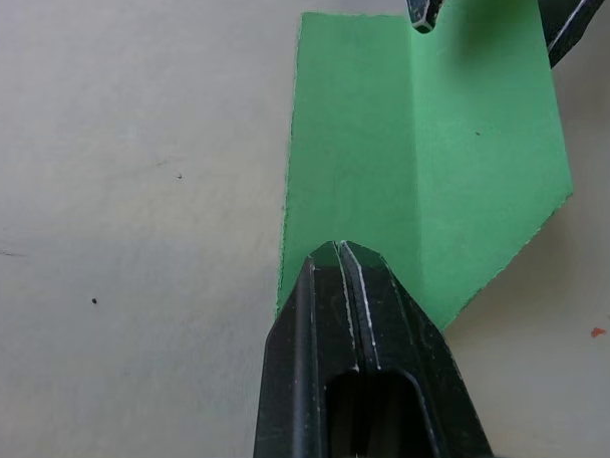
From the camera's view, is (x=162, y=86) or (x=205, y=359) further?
(x=162, y=86)

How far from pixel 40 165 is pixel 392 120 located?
103 millimetres

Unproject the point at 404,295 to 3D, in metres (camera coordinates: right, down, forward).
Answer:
(0.019, 0.013, 0.074)

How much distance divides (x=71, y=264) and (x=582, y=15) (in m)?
0.158

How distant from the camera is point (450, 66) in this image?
4.58 inches

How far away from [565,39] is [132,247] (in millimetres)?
137

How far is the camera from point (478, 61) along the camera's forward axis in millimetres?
112

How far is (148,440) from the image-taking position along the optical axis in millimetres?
86

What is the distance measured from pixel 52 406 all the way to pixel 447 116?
0.407 feet

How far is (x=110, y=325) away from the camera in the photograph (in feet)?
0.316

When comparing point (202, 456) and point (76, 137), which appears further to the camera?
point (76, 137)

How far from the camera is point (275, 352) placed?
0.213 ft

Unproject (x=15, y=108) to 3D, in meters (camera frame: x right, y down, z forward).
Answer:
(-0.089, -0.037, 0.121)

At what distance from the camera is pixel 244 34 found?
0.137 meters

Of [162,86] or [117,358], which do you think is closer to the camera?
[117,358]

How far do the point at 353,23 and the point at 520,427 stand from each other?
0.125 metres

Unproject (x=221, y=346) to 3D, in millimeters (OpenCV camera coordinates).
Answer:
(-20, 28, 95)

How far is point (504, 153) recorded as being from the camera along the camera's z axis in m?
0.102

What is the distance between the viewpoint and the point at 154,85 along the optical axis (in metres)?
0.126

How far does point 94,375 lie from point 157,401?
1.6 cm

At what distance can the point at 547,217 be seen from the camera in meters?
0.093
